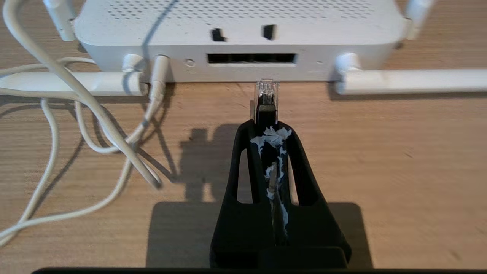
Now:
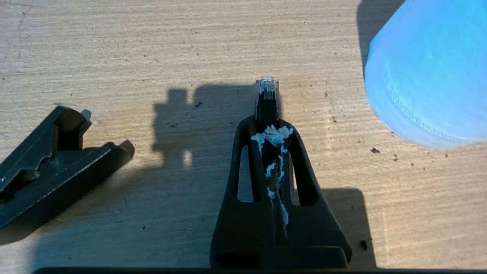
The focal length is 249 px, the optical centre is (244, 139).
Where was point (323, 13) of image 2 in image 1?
out of view
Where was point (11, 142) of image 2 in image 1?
out of view
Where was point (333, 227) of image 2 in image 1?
on the gripper
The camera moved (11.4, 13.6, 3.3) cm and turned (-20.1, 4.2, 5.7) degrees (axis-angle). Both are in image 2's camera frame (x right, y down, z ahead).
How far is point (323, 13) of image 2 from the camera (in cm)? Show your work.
In image 1: out of view, so can't triangulate
Estimated depth ≈ 15.9 cm
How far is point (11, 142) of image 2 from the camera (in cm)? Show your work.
In image 1: out of view, so can't triangulate
Estimated depth ≈ 13.0 cm
